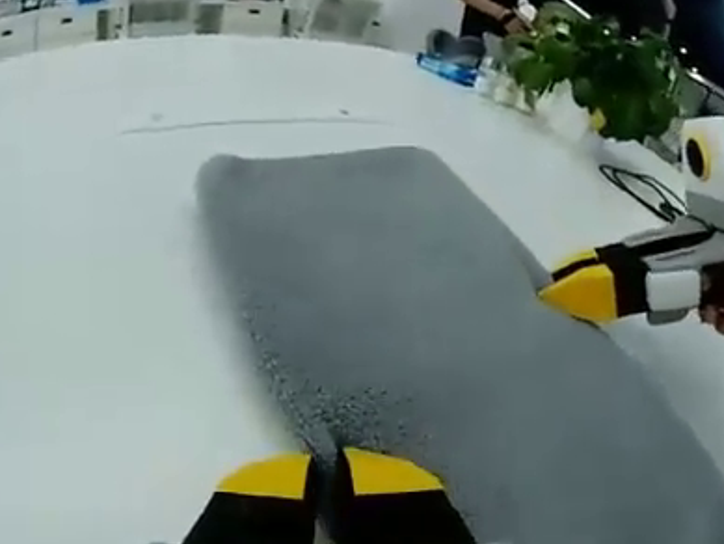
larger camera distance the potted plant near (600, 64) or the grey towel near (451, 325): potted plant
pixel (350, 267) depth (centimeters): 19
pixel (354, 205) distance to camera (centimeters): 24
distance camera to pixel (298, 12) (centimeters): 235
real distance the potted plant near (600, 64) to the grey towel near (451, 325) (centimeters): 66
true distance pixel (222, 198) to pixel (574, 369) (centimeters): 21
